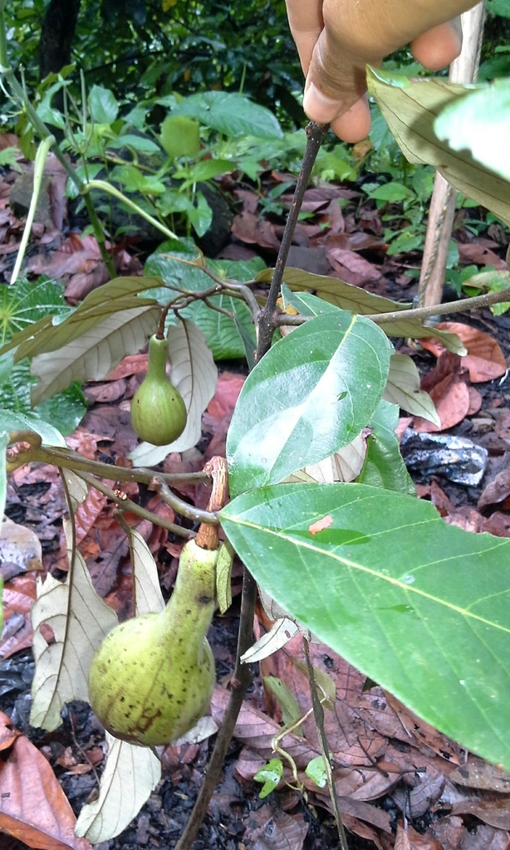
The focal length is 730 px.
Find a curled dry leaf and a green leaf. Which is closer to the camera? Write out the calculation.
Curled dry leaf: at (119, 791), depth ≈ 40.6 cm
Green leaf: at (306, 398), depth ≈ 28.1 cm
Depths: 28.1 < 40.6
Answer: green leaf
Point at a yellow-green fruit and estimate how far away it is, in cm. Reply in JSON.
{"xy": [159, 661], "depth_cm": 31.3}
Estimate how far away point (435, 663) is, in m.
0.216
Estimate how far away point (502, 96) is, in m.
0.159
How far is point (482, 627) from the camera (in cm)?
22.2
